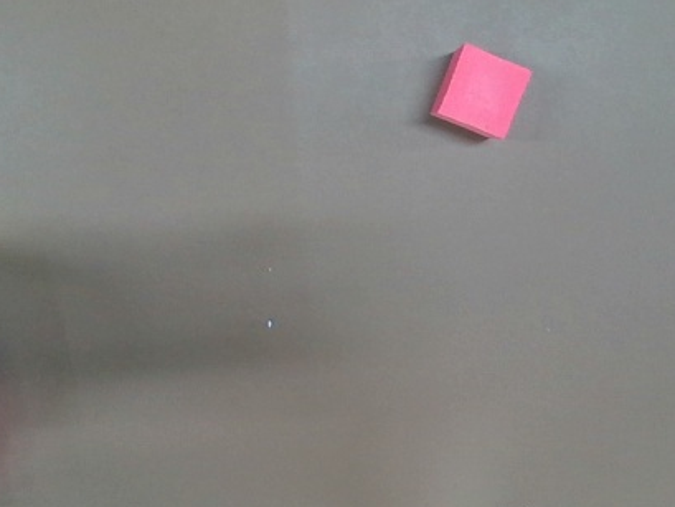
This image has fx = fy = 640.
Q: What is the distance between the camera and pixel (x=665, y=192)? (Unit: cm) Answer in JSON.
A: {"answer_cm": 59.8}
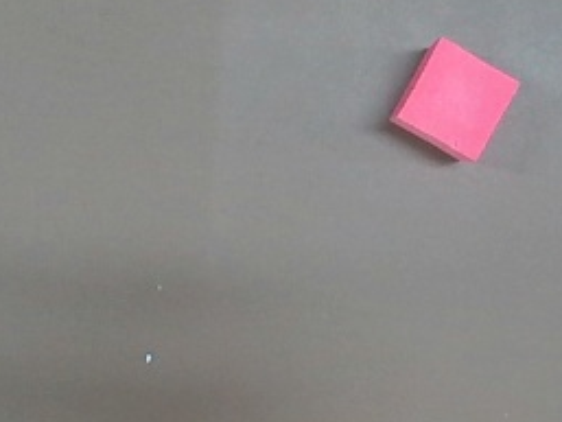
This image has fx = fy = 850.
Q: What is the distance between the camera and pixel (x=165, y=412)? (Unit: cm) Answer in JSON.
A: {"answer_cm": 64.3}
